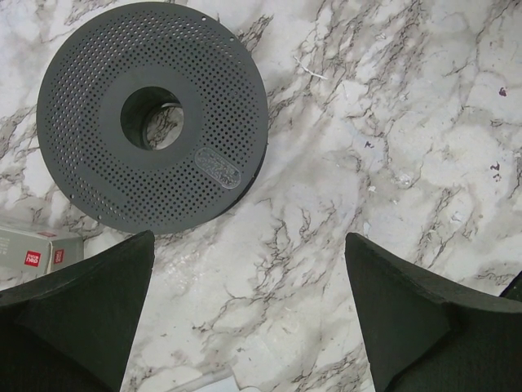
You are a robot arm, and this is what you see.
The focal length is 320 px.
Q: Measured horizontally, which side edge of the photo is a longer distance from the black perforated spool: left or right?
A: Right.
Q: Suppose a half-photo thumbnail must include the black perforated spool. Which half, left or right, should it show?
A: Left.
